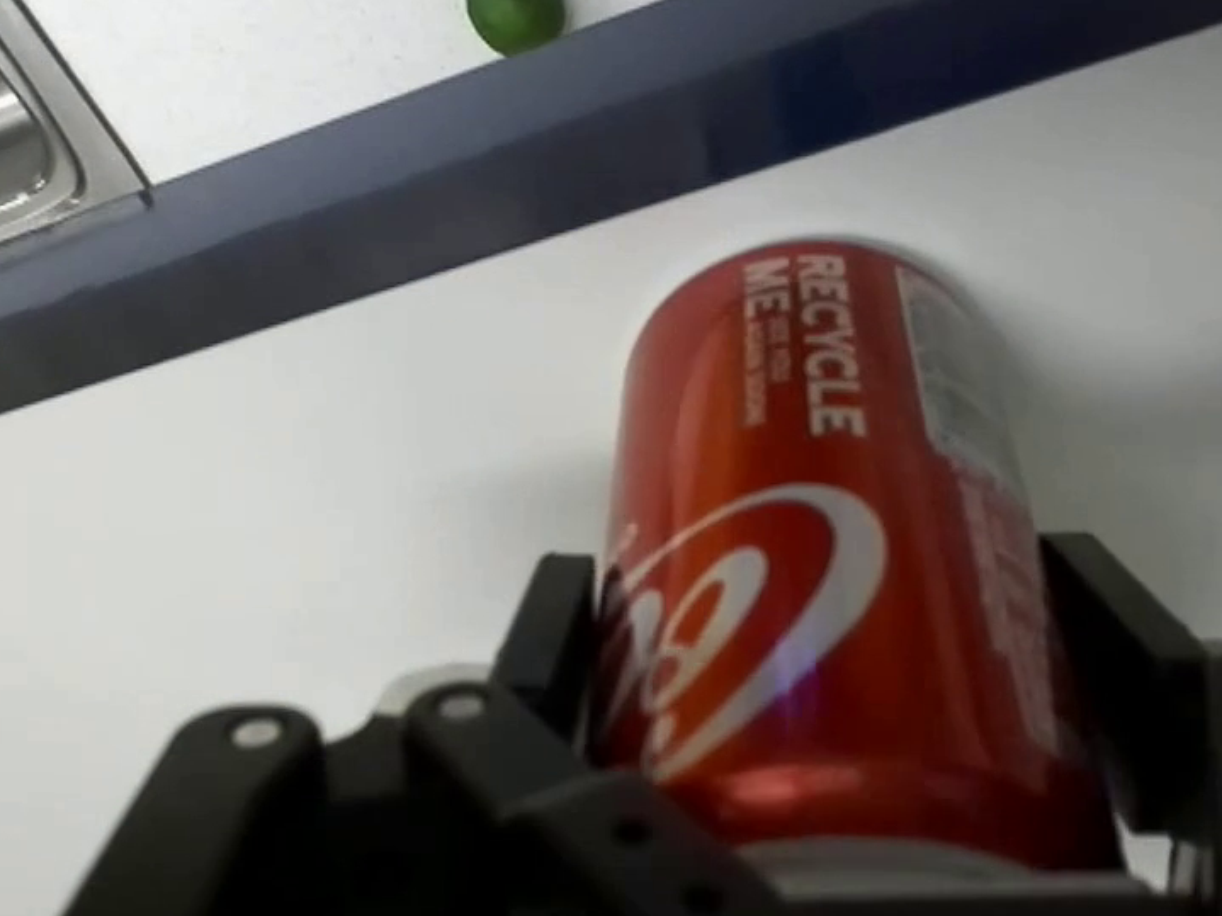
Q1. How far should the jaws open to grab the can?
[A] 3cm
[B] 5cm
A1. B

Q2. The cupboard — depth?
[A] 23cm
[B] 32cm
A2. A

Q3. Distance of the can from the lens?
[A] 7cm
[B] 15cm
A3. B

